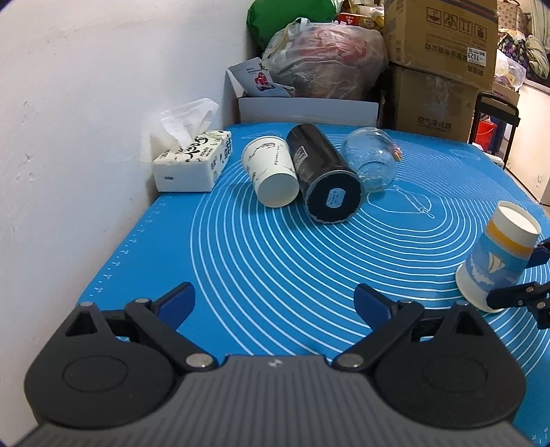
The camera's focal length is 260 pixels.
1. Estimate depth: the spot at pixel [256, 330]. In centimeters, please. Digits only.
18.7
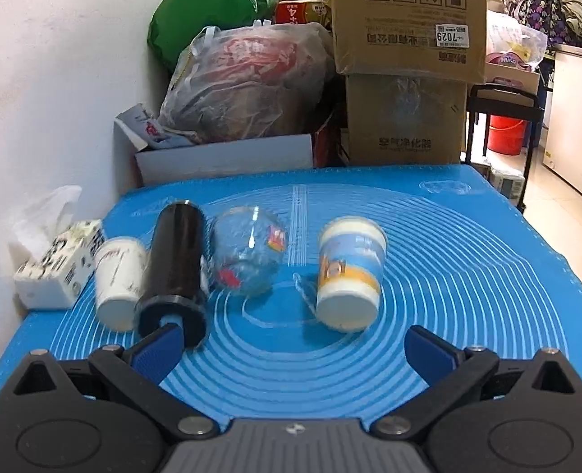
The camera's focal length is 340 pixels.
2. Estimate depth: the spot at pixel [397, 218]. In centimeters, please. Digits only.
43.9
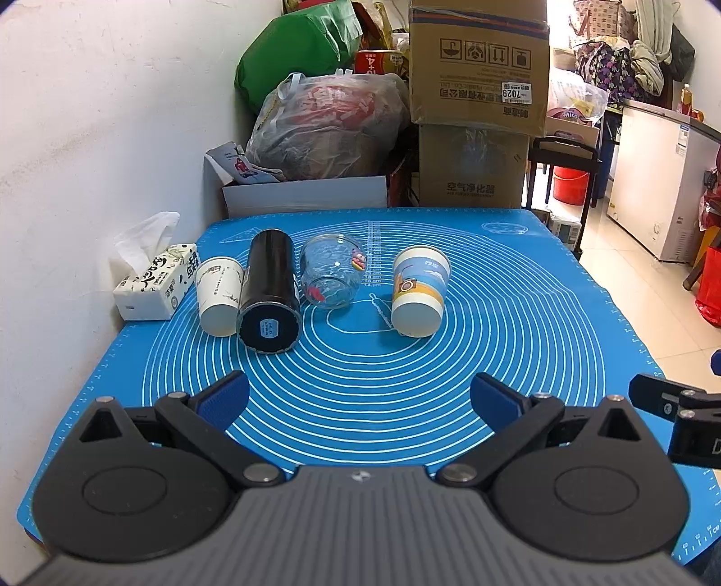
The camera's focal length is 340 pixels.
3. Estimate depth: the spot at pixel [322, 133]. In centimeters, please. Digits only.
65.1
